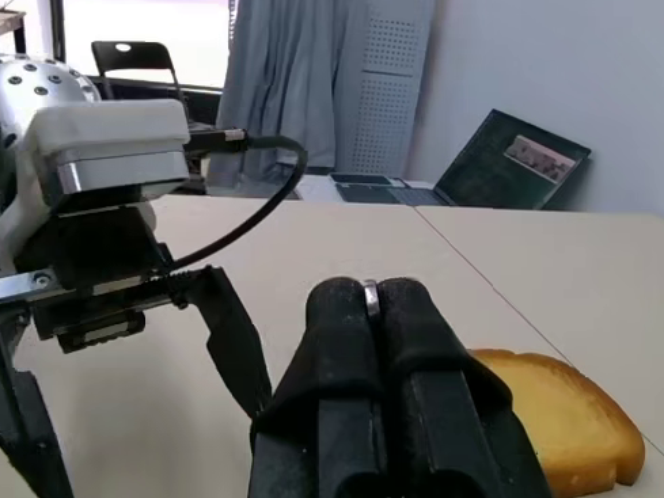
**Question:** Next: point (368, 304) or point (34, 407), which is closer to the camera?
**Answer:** point (368, 304)

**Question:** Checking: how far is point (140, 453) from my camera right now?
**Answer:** I'd estimate 27.3 cm.

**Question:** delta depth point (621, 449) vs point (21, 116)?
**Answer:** It's 6.7 cm farther away.

